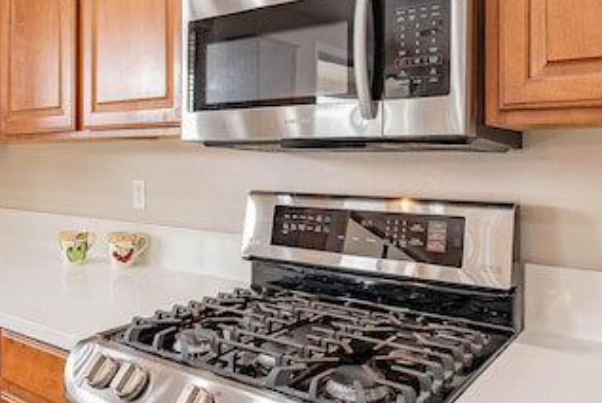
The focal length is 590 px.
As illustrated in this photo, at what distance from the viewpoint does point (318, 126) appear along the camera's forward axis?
130 centimetres

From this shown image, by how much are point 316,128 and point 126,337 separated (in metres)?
0.62

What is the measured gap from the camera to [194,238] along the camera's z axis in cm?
203

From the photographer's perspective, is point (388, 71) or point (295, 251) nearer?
point (388, 71)

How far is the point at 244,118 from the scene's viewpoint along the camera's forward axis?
4.68 ft

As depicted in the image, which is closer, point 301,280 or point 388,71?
point 388,71

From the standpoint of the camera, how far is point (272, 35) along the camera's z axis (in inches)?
54.1

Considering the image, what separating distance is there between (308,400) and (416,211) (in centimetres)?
64

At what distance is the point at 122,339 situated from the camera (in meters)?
1.32

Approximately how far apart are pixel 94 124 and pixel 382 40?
1057 millimetres

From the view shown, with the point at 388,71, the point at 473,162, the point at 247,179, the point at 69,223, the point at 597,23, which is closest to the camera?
the point at 597,23

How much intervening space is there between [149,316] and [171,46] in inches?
29.0

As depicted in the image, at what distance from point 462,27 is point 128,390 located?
0.95m

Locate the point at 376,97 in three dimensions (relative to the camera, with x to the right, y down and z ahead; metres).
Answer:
(0.16, -0.22, 1.21)

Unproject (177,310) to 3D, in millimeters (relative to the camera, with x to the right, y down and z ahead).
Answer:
(-306, 266, 1482)

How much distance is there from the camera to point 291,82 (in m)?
1.35

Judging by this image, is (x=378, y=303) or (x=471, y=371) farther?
(x=378, y=303)

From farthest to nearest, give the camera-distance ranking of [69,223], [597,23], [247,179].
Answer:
[69,223] → [247,179] → [597,23]

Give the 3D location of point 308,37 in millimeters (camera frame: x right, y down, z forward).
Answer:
(16, -373, 1313)

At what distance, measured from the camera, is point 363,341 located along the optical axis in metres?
1.26

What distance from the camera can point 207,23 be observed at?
4.89 ft

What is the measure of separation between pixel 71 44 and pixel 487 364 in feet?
5.08

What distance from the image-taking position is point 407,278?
147 cm
